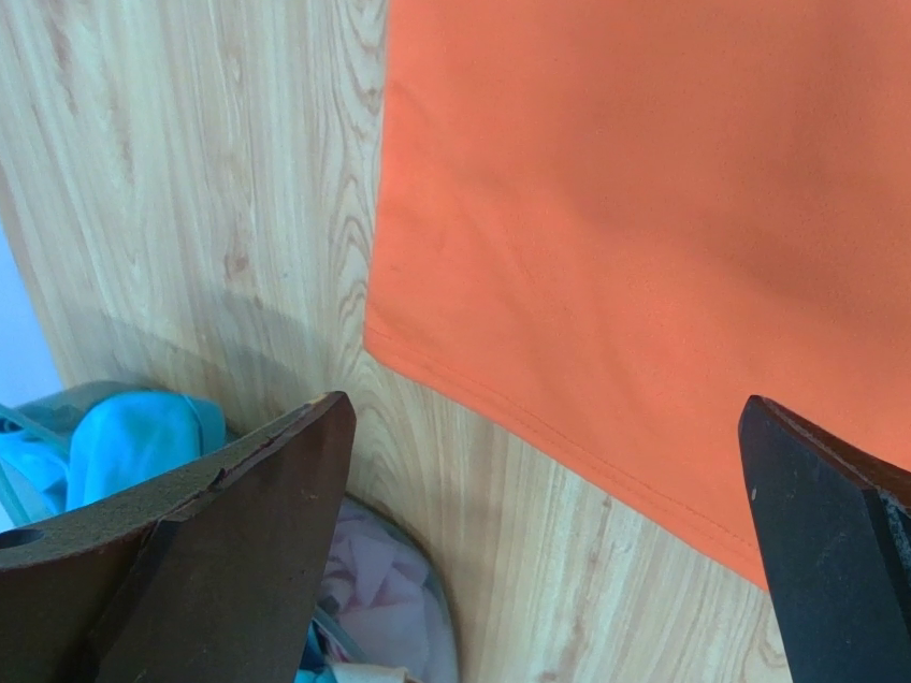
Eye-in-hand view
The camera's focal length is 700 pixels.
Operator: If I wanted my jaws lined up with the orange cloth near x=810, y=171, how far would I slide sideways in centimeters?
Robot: Right 6.9 cm
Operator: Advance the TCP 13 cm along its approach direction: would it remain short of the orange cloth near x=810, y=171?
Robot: No
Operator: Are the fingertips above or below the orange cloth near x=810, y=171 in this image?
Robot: Below
